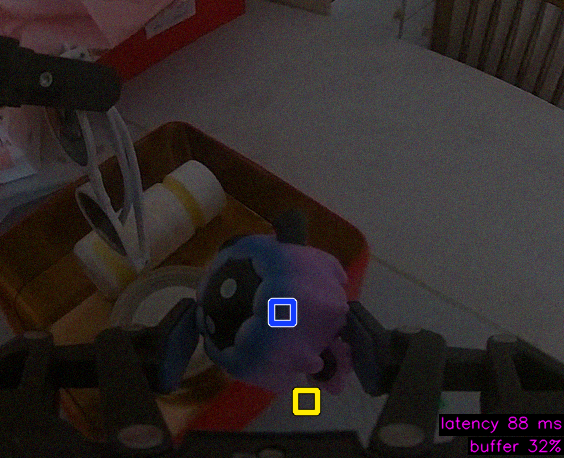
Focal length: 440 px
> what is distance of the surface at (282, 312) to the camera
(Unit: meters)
0.12 m.
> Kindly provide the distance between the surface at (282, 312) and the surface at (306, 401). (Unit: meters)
0.16 m.
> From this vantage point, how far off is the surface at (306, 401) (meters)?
0.25 m.
